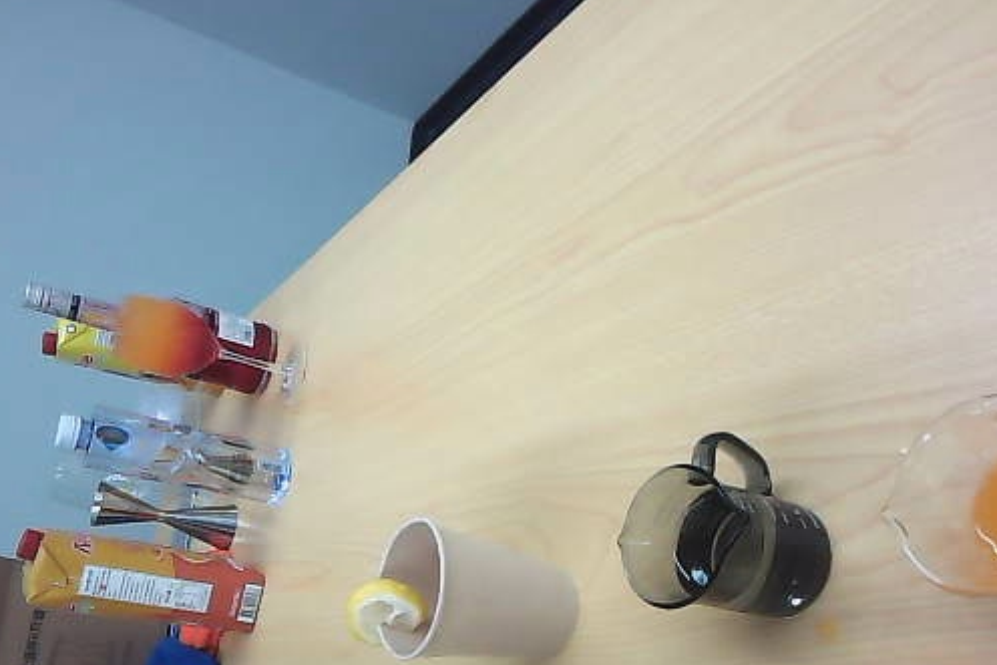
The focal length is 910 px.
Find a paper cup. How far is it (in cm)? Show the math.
Pixel: (499, 603)
Opposite edges: (417, 588), (575, 588)
Apparent size = 575 - 417 = 158 px
Real size: about 8.9 cm
Distance from the camera = focal length * real size / apparent size = 910 * 8.9 / 158 = 51.3 cm
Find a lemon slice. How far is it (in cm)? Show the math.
Pixel: (388, 603)
Opposite edges: (349, 621), (418, 594)
Apparent size = sqrt((418 - 349)^2 + (621 - 594)^2) = 74 px
Real size: about 4.2 cm
Distance from the camera = focal length * real size / apparent size = 910 * 4.2 / 74 = 51.6 cm
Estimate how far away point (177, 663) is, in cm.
106.5
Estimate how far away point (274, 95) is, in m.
2.552
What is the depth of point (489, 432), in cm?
63.0
